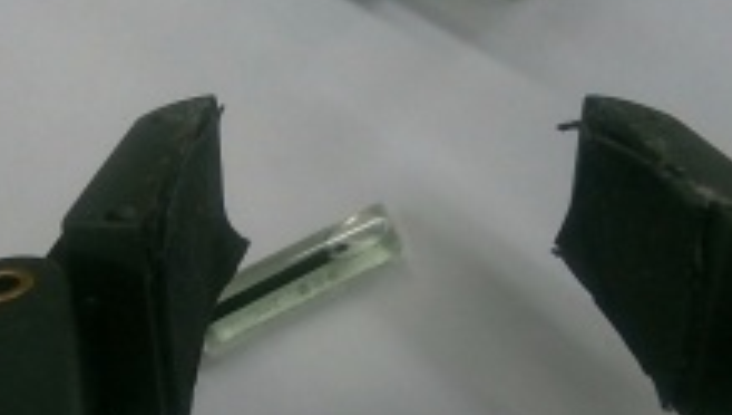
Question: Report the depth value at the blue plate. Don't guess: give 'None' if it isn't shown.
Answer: None

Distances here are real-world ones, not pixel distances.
Question: What's the spatial distance between point (482, 58) and point (476, 245)?
Answer: 4.2 cm

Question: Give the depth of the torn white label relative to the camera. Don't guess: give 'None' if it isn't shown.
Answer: None

